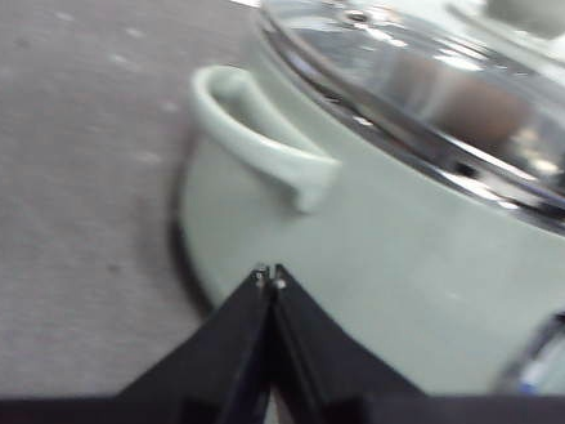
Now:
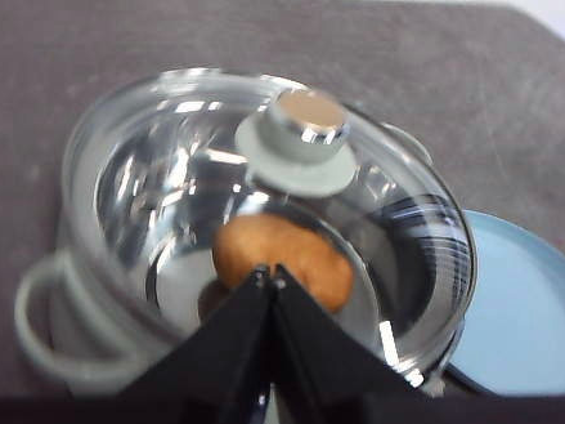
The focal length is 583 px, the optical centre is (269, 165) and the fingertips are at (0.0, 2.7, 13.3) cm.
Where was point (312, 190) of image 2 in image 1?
[538, 49]
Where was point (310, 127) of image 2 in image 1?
out of view
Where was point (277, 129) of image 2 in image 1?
out of view
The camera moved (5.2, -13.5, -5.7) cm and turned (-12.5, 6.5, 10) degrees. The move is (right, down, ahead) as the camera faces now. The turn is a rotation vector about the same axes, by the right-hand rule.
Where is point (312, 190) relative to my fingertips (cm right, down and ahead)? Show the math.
In image 1: (538, 49)
Lens distortion: small
With the camera's turn undone = (538, 49) rotated by (12.5, -6.5, -10) degrees = (443, -125)
Parallax in y = -125 − 190 = -315 px
Pixels from centre = -125 − 165 = -290 px
Depth = (focal length × move down − pixels from centre × move ahead) ÷ parallax = (583 × (-13.5) − (-290) × (-5.7)) ÷ (-315) = (-7870.5 − 1653) ÷ (-315) = -9523.5 ÷ (-315) = 30.2 cm
Right of the camera = (x − centre x) × depth ÷ focal length = (312 − 269) × 30.2 ÷ 583 = 2.2 cm
Down from the camera = (y − centre y) × depth ÷ focal length = (190 − 165) × 30.2 ÷ 583 = 1.3 cm
Offset = (right, down, depth) − fingertips = (2.2, 1.3, 30.2) − (0.0, 2.7, 13.3) = (2.2, -1.4, 16.9) cm
Would the fingertips close on that exact spot? no
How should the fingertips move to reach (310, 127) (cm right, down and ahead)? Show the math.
In image 1: out of view, so can't triangulate
Estimated depth ≈ 29.8 cm
Right of the camera = (x − centre x) × depth ÷ focal length = (310 − 269) × 29.8 ÷ 583 = 2.1 cm
Down from the camera = (y − centre y) × depth ÷ focal length = (127 − 165) × 29.8 ÷ 583 = -1.9 cm
Offset = (right, down, depth) − fingertips = (2.1, -1.9, 29.8) − (0.0, 2.7, 13.3) = (2.1, -4.6, 16.5) cm
Would the fingertips close on that exact spot? no
